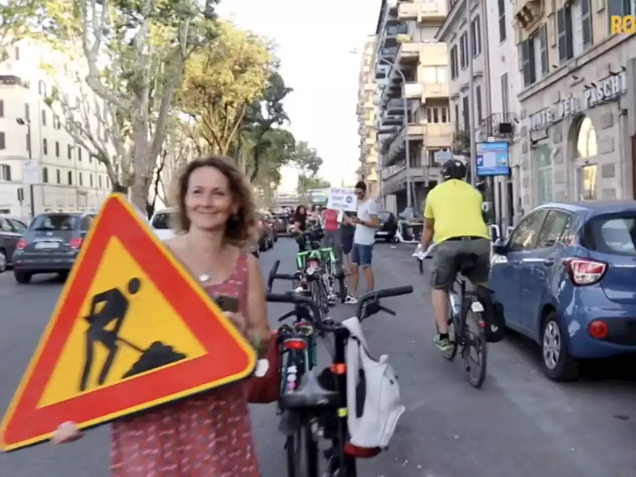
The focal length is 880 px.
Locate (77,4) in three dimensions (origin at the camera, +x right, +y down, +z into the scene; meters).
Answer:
(-7.60, -7.40, 28.12)

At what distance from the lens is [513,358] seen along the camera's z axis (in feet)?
28.1

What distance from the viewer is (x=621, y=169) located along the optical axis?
20073 millimetres

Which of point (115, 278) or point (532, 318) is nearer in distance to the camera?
point (115, 278)

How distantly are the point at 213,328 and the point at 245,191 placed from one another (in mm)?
696

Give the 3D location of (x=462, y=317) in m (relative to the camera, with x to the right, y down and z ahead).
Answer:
(1.19, 0.66, 7.28)

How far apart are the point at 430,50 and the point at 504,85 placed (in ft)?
72.3

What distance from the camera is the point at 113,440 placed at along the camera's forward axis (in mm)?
2634

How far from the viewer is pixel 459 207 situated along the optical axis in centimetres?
751

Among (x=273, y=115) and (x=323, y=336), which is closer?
(x=323, y=336)

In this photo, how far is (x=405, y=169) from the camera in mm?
60206

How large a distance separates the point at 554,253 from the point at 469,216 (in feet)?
2.60

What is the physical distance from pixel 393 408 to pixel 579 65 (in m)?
20.3

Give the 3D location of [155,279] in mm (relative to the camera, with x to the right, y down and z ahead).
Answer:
(-470, 118, 2562)

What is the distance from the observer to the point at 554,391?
23.2 feet

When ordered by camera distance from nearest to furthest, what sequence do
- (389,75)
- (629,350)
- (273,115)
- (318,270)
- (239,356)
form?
(239,356)
(629,350)
(318,270)
(273,115)
(389,75)

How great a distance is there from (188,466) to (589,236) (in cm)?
520

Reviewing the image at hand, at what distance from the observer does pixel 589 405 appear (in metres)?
6.54

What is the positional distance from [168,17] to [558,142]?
13220mm

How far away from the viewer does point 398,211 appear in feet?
249

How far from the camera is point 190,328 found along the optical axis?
250cm

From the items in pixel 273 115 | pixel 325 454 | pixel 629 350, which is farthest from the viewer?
pixel 273 115

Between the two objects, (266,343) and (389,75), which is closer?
(266,343)
